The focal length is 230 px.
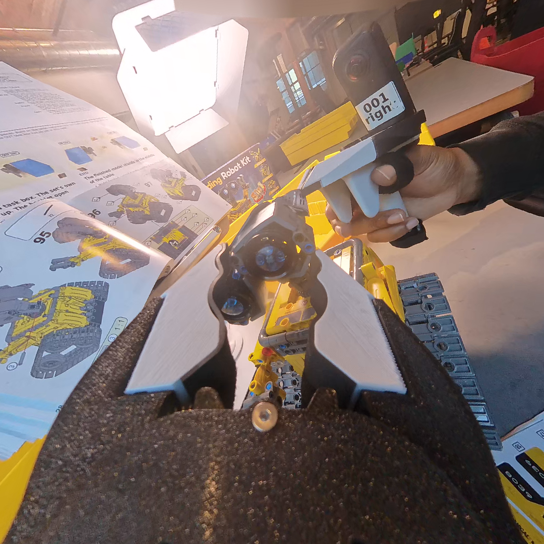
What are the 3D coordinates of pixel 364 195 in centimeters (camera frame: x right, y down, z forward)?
(7.5, -6.2, 18.5)

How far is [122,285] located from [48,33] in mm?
4168

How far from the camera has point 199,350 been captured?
71 mm

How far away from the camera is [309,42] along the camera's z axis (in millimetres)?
4342

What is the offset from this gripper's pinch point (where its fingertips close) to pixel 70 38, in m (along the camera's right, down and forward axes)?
(-2.368, -2.720, 2.525)

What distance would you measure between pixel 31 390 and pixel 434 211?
37.1 cm

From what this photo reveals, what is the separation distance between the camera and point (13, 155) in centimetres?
24.6

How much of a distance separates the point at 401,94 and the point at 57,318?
35.0 centimetres

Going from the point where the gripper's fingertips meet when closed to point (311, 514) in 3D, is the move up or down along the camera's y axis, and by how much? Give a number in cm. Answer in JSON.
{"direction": "down", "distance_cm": 5.6}

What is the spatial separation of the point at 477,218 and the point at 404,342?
363 millimetres

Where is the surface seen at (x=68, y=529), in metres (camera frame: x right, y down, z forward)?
(-0.033, 0.042, 0.038)

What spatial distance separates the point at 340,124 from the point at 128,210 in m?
0.866

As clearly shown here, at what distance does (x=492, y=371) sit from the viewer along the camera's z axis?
0.607 feet

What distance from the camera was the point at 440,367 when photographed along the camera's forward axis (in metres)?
0.067

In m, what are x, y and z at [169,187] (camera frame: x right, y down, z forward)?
(-0.151, -0.124, 0.335)

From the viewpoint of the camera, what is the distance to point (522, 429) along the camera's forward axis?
0.504 feet

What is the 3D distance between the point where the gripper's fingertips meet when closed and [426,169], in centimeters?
17.6

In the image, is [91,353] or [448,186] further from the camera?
[448,186]

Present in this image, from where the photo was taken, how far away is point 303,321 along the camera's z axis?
0.506ft

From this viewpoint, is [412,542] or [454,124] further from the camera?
[454,124]

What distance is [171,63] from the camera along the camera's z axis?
1.549 feet

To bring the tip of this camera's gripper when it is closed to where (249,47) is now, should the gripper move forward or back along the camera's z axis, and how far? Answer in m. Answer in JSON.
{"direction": "forward", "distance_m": 0.326}

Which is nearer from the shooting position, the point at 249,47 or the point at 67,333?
the point at 67,333

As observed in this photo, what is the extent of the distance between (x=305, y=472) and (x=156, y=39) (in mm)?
553

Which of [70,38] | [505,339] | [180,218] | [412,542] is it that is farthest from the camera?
[70,38]

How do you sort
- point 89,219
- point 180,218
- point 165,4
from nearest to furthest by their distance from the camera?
point 89,219 → point 180,218 → point 165,4

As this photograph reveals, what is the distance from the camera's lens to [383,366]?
0.068 metres
